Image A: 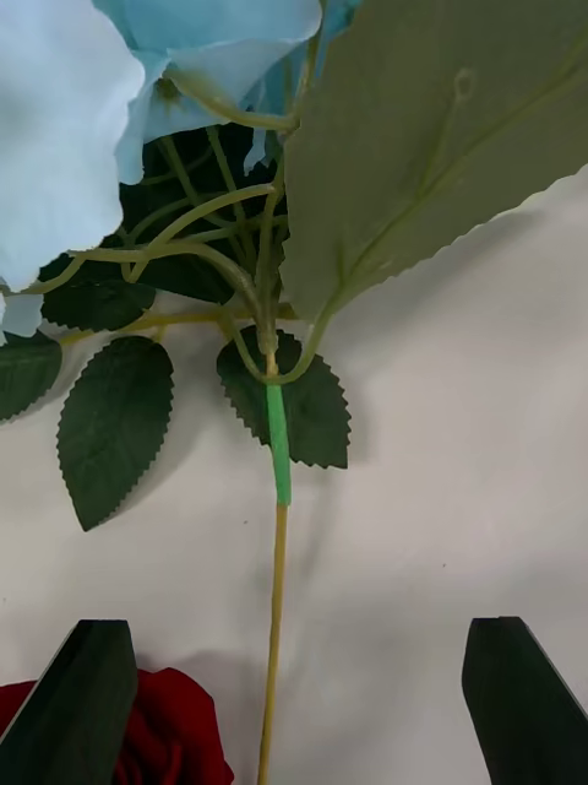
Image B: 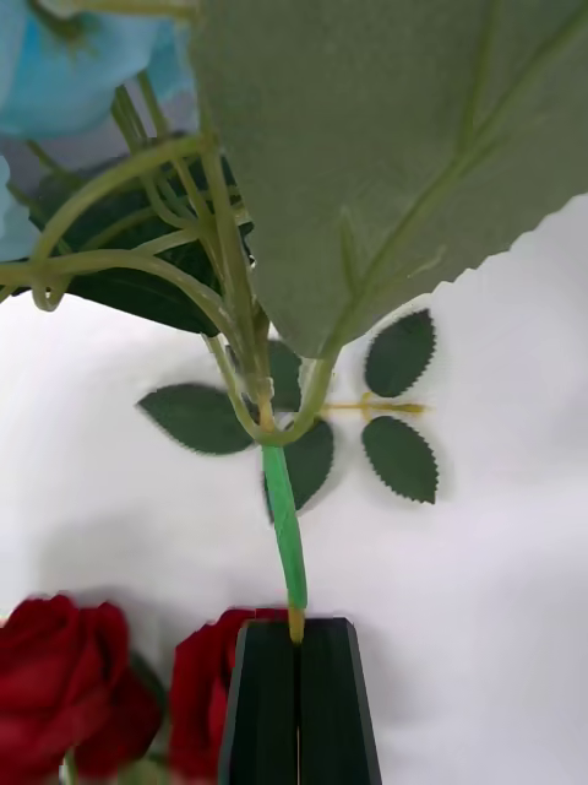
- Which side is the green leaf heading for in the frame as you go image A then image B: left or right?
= right
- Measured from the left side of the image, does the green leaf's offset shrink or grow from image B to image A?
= shrink
